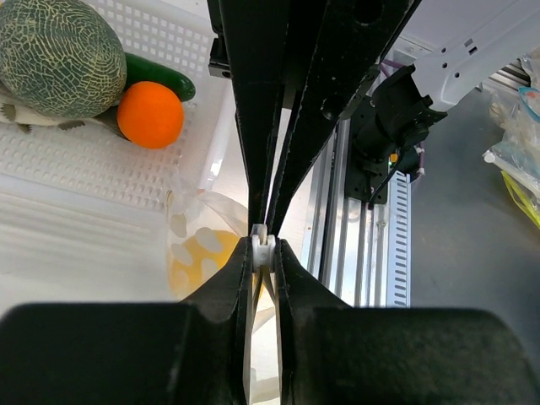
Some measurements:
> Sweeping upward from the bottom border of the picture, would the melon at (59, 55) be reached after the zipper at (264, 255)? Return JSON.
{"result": "yes"}
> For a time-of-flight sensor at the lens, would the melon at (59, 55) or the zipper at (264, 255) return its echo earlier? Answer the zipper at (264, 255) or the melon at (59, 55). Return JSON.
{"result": "the zipper"}
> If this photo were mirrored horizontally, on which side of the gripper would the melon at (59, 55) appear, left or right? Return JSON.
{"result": "right"}
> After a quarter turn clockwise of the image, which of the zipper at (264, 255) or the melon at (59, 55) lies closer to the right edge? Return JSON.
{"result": "the melon"}
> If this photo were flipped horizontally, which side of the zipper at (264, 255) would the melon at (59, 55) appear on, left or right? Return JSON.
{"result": "right"}
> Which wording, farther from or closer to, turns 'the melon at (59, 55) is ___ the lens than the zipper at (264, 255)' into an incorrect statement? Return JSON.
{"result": "closer to"}
